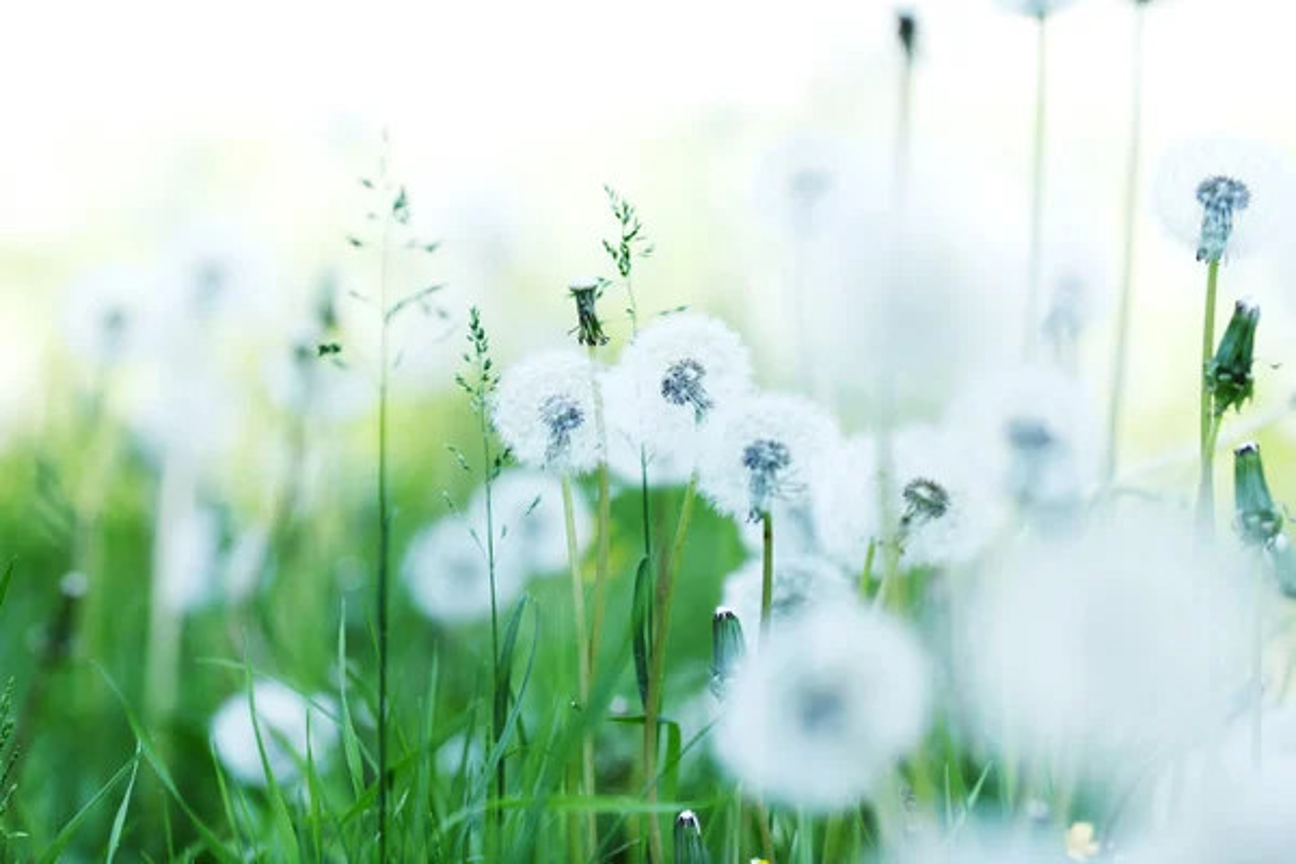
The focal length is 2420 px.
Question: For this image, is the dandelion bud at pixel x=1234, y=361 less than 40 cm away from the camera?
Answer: nope

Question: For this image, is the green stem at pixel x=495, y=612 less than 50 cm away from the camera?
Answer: nope

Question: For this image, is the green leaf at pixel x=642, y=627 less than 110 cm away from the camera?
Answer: yep

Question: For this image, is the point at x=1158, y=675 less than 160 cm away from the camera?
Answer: yep

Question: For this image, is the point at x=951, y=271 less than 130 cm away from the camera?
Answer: yep

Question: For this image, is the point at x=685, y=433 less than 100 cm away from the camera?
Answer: yep

